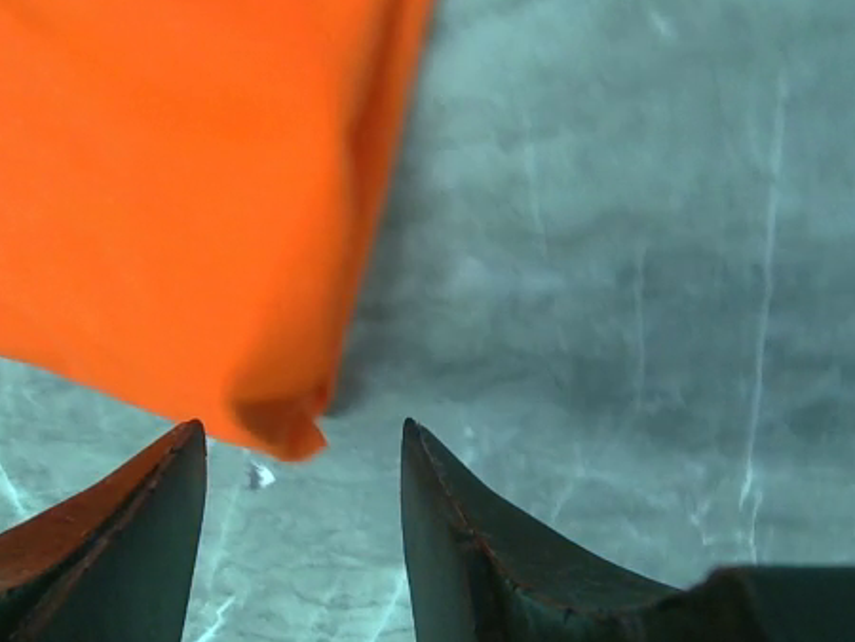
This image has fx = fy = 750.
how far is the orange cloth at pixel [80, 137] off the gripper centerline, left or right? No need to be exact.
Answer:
Measured sideways from the fingers, the position of the orange cloth at pixel [80, 137] is 2 in left.
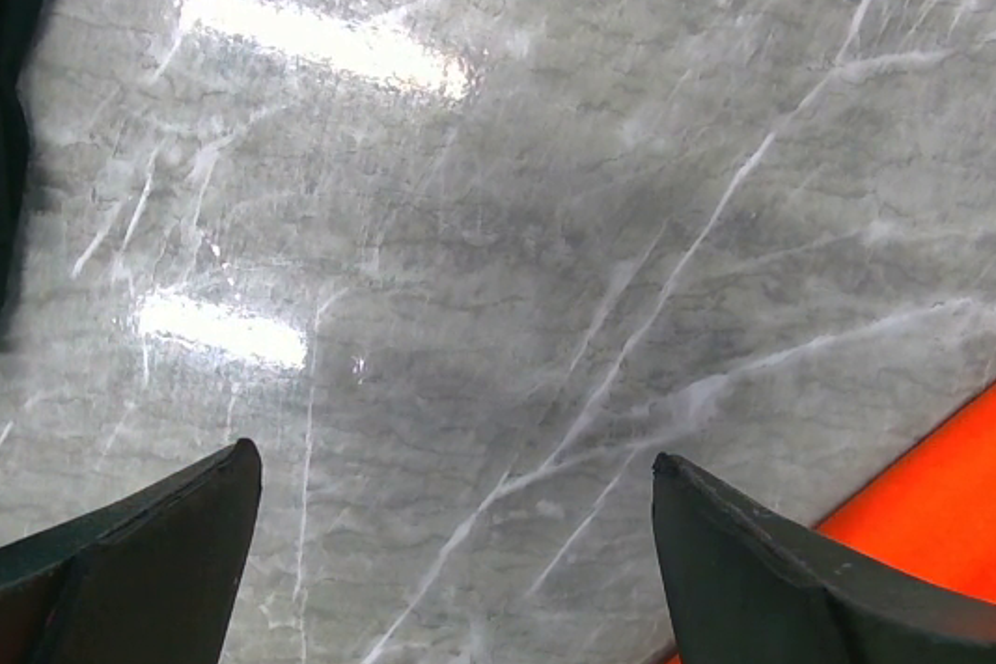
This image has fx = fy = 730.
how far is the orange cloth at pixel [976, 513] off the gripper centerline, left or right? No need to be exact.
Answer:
Measured sideways from the fingers, the position of the orange cloth at pixel [976, 513] is 6 in right.
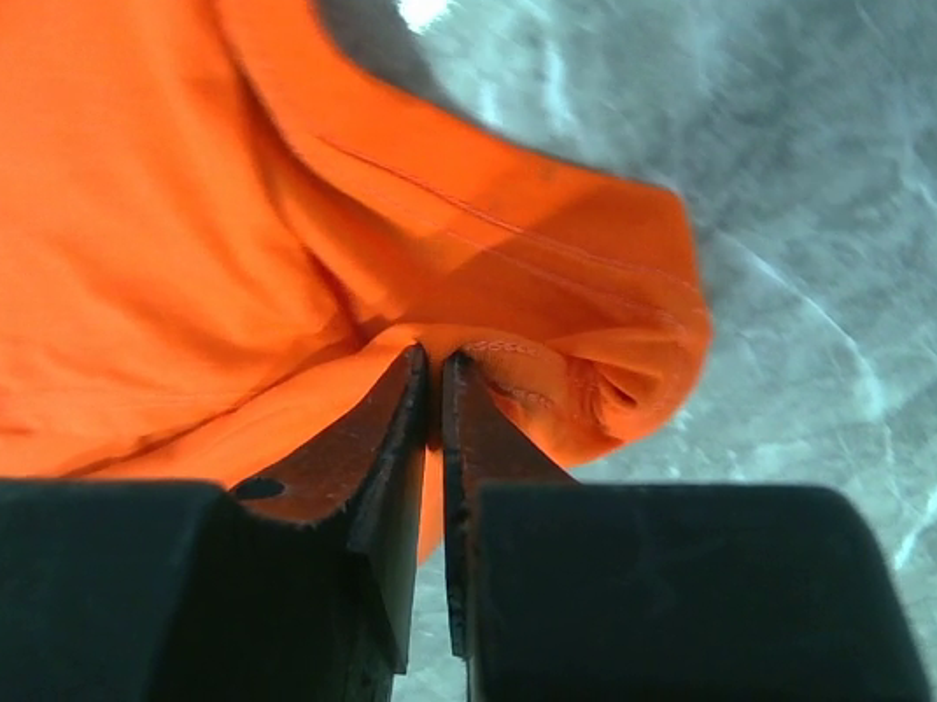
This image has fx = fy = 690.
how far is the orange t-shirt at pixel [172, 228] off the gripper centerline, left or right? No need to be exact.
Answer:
Measured sideways from the fingers, the position of the orange t-shirt at pixel [172, 228] is 3 in left.
